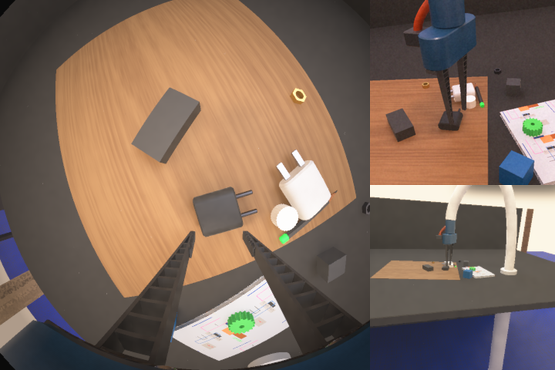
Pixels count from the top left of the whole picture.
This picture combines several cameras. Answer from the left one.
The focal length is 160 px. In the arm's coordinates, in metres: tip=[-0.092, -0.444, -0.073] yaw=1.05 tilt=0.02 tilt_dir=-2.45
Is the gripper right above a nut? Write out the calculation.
Nut: at (299, 94)
Where the gripper would land: (218, 232)
Gap right in the image ≈ 0.096 m
Gap up in the image ≈ 0.150 m
Image right, in the arm's axes = (cos(yaw), sin(yaw)) = (cos(1.05), sin(1.05)) = (0.498, 0.867)
Image up, in the arm's axes = (-sin(yaw), cos(yaw)) = (-0.867, 0.498)
Move = gap right · image right + gap up · image up = 0.096 · (0.498, 0.867) + 0.150 · (-0.867, 0.498) = (-0.082, 0.158) m
Goal = tip + move = (-0.092, -0.444) + (-0.082, 0.158) = (-0.174, -0.286) m
Distance to move = √((-0.082)² + 0.158²) = 0.178 m
Lined up (within 0.02 m)? 0.178 ≥ 0.02, so no
